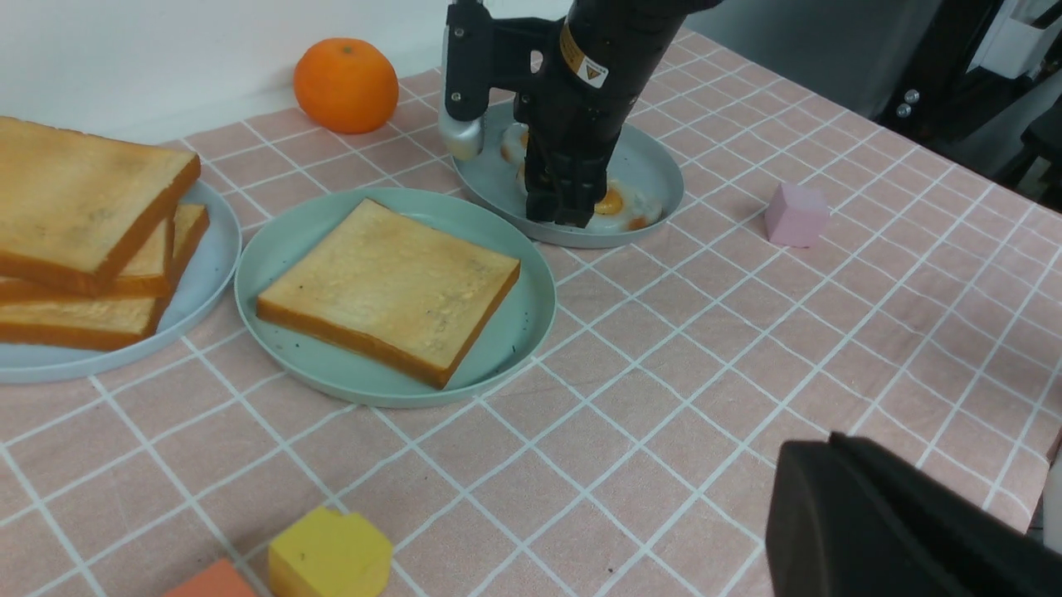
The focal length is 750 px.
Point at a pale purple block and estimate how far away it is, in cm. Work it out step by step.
Position in the image: (798, 210)
Endpoints: (766, 209), (825, 223)
Size in the image = sqrt((825 - 766)^2 + (223 - 209)^2) = 61 px
True size: about 4.5 cm
Depth = focal length * true size / size in the image = 750 * 4.5 / 61 = 55.3 cm
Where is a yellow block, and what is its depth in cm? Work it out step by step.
Position in the image: (329, 554)
Endpoints: (269, 551), (392, 551)
Size in the image = 392 - 269 = 123 px
True size: about 4.8 cm
Depth = focal length * true size / size in the image = 750 * 4.8 / 123 = 29.3 cm
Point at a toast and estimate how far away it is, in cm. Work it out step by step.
Position in the image: (396, 288)
Endpoints: (306, 256), (483, 327)
Size in the image = sqrt((483 - 306)^2 + (327 - 256)^2) = 191 px
True size: about 11.5 cm
Depth = focal length * true size / size in the image = 750 * 11.5 / 191 = 45.2 cm
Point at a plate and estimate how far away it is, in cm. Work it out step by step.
Position in the image: (333, 370)
Endpoints: (236, 298), (556, 298)
Size in the image = 556 - 236 = 320 px
True size: about 18.7 cm
Depth = focal length * true size / size in the image = 750 * 18.7 / 320 = 43.8 cm
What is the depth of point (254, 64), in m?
0.579
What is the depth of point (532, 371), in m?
0.442
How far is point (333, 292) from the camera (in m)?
0.429
